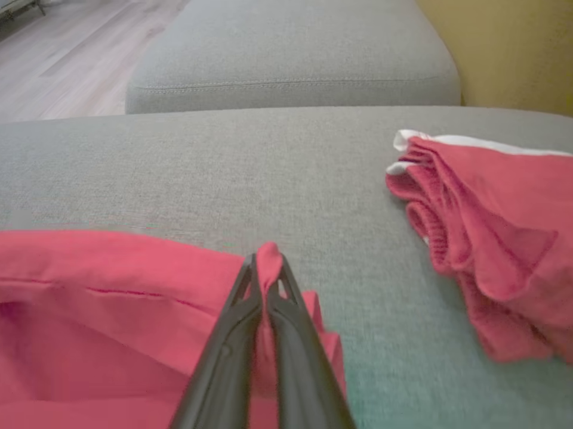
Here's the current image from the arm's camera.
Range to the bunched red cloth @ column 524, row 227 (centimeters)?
12.2 cm.
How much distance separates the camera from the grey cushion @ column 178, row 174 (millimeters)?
237 mm.
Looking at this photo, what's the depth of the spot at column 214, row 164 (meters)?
0.246 m.
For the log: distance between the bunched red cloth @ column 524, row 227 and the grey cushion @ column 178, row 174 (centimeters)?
22.0 cm.
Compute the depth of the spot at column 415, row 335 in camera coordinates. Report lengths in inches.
6.0 in.
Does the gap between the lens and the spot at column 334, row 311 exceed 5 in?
Yes.
